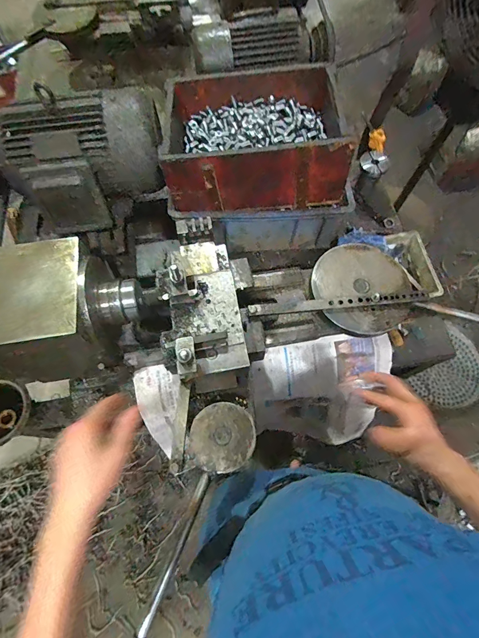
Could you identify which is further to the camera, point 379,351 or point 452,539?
point 379,351

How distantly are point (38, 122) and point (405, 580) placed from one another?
0.805m

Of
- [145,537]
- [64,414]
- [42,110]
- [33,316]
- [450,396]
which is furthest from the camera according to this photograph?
[450,396]

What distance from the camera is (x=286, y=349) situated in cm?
68.8

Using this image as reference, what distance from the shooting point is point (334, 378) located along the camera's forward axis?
0.710 metres

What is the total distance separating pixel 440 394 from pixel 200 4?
168.3 cm

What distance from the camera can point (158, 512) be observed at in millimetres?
1245

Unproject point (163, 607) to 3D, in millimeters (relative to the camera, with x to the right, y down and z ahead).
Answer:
(-253, 956, 1091)

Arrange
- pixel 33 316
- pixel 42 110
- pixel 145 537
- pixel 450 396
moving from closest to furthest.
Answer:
1. pixel 33 316
2. pixel 42 110
3. pixel 145 537
4. pixel 450 396

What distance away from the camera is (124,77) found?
112.9cm

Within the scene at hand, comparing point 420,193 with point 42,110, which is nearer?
point 42,110

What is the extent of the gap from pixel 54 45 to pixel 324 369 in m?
1.276

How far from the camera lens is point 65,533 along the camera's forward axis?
0.300 meters

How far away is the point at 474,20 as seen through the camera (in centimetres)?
165.0

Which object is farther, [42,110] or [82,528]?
[42,110]

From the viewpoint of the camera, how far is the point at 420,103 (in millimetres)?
2000

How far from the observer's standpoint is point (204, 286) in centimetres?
56.7

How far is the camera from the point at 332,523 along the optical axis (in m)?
0.293

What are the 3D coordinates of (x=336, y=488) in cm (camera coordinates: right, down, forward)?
(10.3, 18.0, 34.9)

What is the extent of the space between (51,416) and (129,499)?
0.729m

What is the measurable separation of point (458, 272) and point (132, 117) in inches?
70.46

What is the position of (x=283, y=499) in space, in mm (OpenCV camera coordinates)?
(51, 210, 384)

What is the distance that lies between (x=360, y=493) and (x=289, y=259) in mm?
590
